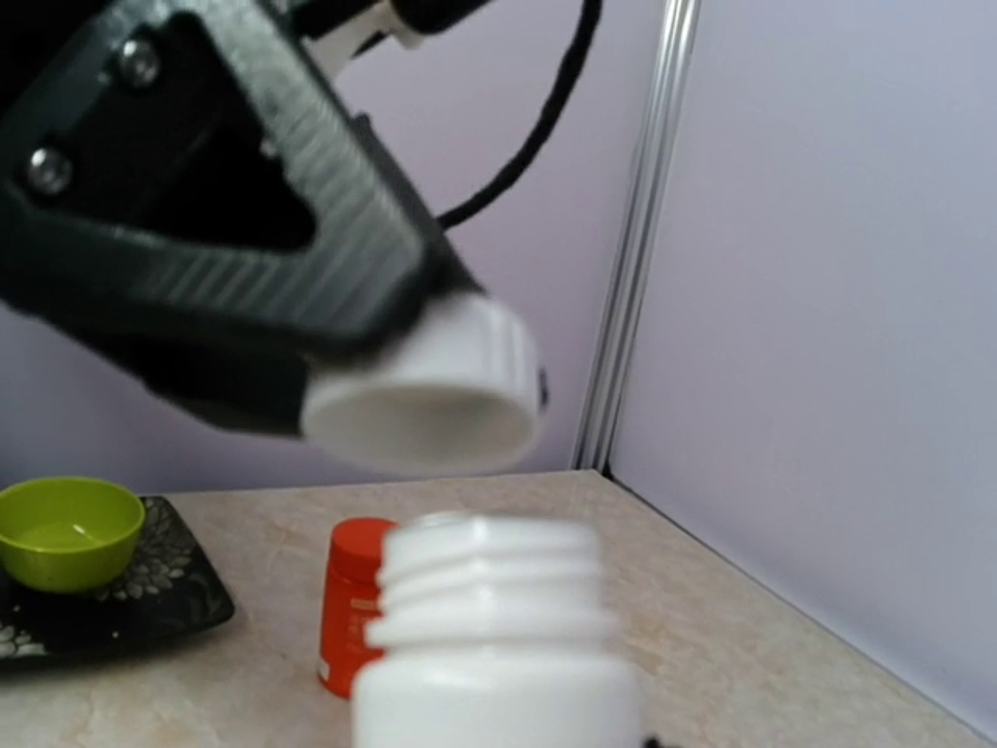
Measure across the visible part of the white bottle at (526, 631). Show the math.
Real size ≈ 2.6 cm
Edges: (366, 631), (614, 631)
Size in pixels = 614 - 366 = 248 px
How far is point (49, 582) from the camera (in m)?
0.477
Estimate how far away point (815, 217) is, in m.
0.726
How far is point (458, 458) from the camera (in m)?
0.109
